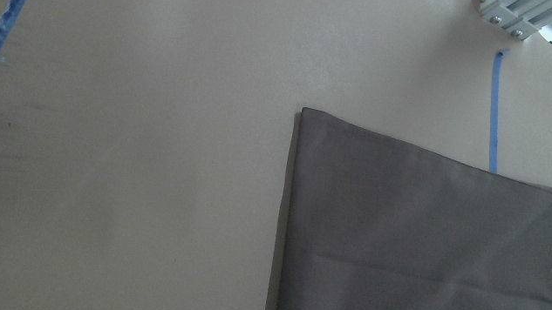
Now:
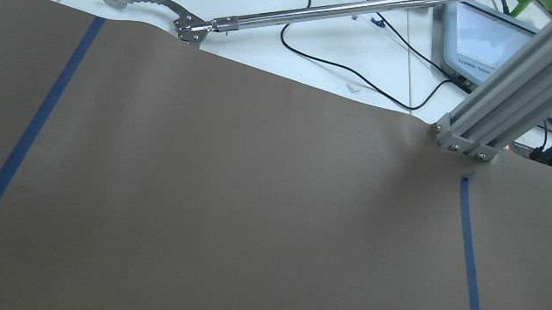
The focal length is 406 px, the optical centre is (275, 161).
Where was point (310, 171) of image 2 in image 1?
[357, 20]
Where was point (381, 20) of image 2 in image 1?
out of view
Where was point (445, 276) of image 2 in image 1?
[471, 143]
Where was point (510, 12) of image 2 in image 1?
out of view
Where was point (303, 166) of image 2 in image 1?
[351, 14]
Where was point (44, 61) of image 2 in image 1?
out of view
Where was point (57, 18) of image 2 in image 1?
out of view
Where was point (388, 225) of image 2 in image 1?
[427, 88]
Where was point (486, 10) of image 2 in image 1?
out of view
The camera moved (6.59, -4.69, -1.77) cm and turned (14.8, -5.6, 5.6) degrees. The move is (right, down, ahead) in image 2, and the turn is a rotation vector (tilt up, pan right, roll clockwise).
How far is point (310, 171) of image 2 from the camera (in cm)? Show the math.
Match in image 1: (357, 20)
Lens distortion: small
With the camera's turn undone = (357, 20) rotated by (-14.8, 5.6, -5.6) degrees = (385, 119)
Shift in x = 385 - 310 = 75 px
Pixels from centre = 385 - 275 = 110 px
Depth = (focal length * move right - pixels from centre * move ahead) / shift = (406 * 6.59 - 110 * (-1.77)) / 75 = (2675.54 - (-194.7)) / 75 = 2870.24 / 75 = 38.3 cm
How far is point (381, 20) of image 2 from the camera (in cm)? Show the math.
Match in image 1: out of view, so can't triangulate
Depth by eye ~ 70.8 cm
